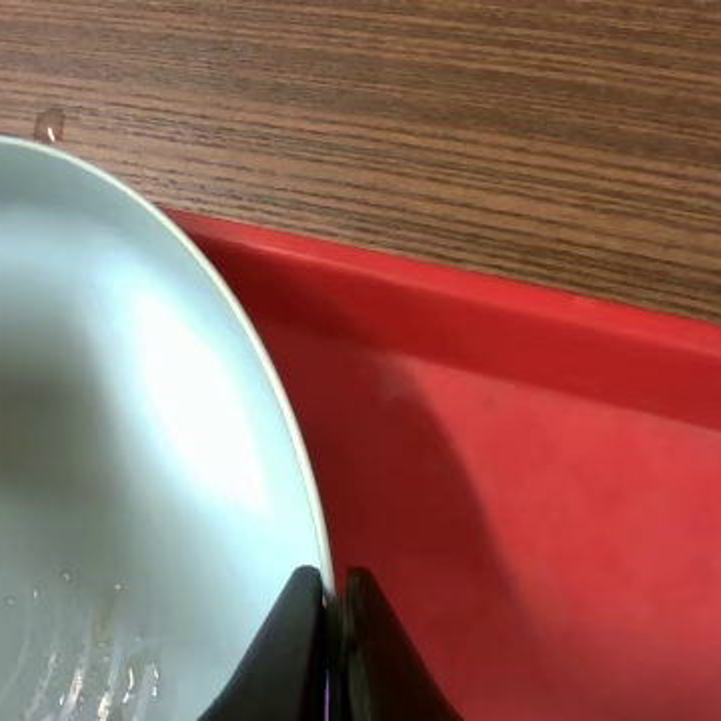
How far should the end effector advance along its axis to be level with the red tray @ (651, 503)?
Roughly 2.2 centimetres ahead of the tips.

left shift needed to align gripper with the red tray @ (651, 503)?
No.

